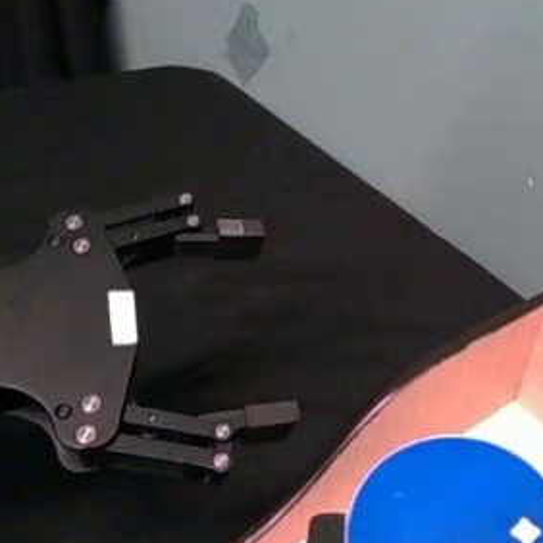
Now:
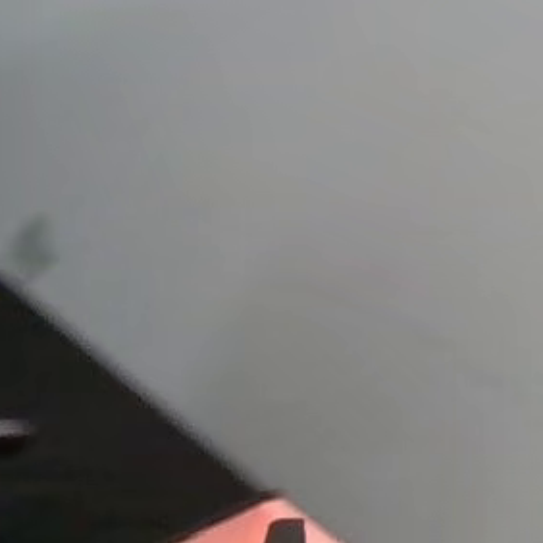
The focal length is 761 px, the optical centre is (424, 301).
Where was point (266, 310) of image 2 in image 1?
[507, 83]
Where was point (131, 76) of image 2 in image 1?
out of view
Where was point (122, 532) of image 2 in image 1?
[369, 335]
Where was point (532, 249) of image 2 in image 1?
out of view
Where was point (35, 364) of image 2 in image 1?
[263, 165]
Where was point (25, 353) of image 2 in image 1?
[253, 153]
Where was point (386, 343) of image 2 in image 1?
out of view
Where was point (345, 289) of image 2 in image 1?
out of view
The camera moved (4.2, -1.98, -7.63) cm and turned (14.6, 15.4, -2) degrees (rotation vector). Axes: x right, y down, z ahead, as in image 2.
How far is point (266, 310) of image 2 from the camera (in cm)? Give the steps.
Match in image 1: (507, 83)
Lens distortion: small
Corrected for the turn = (507, 83) rotated by (-14.6, -15.4, 2) degrees = (305, 282)
Disparity in x = 305 - 266 = 39 px
Pixels from centre = 305 - 424 = -119 px
Depth = (focal length * move right - pixels from centre * move ahead) / disparity = (761 * 4.2 - (-119) * (-7.63)) / 39 = (3196.2 - 907.97) / 39 = 2288.23 / 39 = 58.7 cm
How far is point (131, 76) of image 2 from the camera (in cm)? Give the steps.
Match in image 1: out of view, so can't triangulate
Estimated depth ~ 63.6 cm
